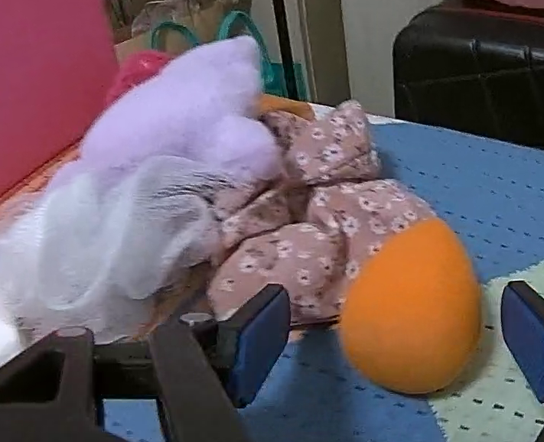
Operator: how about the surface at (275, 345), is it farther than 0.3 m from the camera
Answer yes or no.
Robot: no
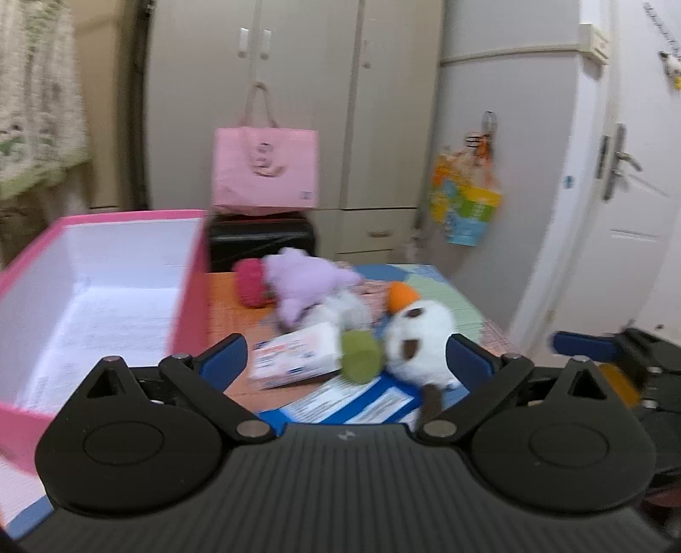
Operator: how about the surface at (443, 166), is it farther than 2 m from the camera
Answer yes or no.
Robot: no
